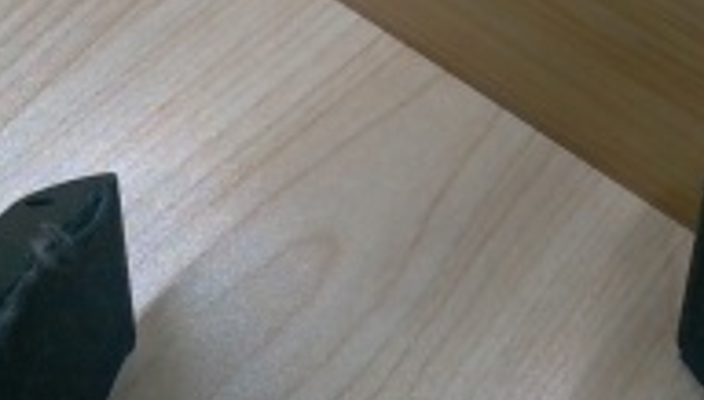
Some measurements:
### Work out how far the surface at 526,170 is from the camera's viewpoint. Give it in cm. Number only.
11.2

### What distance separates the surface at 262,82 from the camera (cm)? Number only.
12.0

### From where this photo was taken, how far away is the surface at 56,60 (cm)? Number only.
12.2

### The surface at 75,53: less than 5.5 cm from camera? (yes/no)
no

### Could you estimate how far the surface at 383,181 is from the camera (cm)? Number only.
11.2

